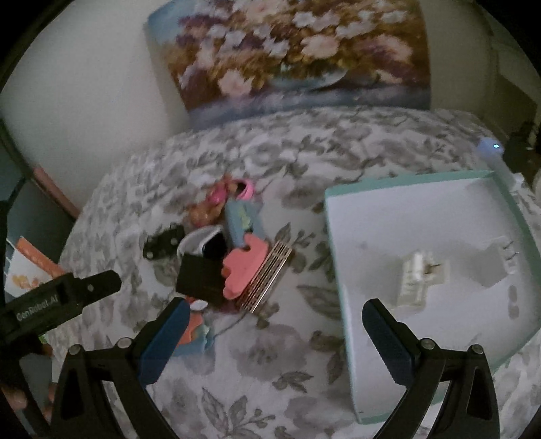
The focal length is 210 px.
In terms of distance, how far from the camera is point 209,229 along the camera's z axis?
0.249 m

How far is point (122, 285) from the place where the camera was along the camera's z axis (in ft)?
0.888

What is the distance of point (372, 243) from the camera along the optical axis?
20.3cm

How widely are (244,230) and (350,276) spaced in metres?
0.124

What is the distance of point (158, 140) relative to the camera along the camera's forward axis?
22.65 inches

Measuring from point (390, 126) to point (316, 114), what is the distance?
0.154m

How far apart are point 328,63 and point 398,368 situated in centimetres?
47.8

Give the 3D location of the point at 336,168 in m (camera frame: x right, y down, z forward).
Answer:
(0.088, -0.098, 0.274)

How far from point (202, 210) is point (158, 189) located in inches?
8.26

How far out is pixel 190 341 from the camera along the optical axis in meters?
0.182

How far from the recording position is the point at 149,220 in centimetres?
33.0

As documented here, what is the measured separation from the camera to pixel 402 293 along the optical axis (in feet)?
0.544

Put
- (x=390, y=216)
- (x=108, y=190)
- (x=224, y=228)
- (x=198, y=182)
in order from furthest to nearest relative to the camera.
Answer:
1. (x=108, y=190)
2. (x=198, y=182)
3. (x=224, y=228)
4. (x=390, y=216)

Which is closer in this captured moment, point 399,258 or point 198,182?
point 399,258

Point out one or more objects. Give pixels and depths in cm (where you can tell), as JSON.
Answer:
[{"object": "teal-rimmed white tray", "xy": [342, 270], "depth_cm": 19.9}, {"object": "black block", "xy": [201, 279], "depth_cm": 19.3}, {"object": "flower painting", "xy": [294, 51]}, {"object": "black toy car", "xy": [164, 241], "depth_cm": 25.8}, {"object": "coral comb", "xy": [252, 267], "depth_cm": 20.1}, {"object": "blue light", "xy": [490, 150]}]

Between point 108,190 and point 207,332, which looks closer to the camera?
point 207,332

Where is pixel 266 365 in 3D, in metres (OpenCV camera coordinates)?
(-0.007, 0.121, 0.171)

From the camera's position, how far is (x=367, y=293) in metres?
0.180
